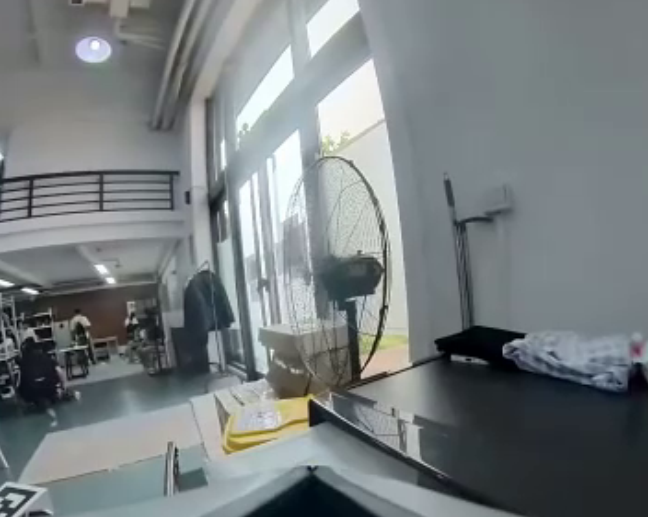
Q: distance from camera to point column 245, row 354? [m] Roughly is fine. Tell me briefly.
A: 3.4 m, roughly.
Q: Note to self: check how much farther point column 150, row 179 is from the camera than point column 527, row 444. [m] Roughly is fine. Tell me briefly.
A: by 5.2 m
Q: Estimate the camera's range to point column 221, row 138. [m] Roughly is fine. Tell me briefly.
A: It's 4.2 m away.
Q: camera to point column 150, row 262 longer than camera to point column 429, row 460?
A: yes
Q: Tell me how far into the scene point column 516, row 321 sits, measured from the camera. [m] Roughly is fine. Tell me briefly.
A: It's roughly 0.8 m from the lens.
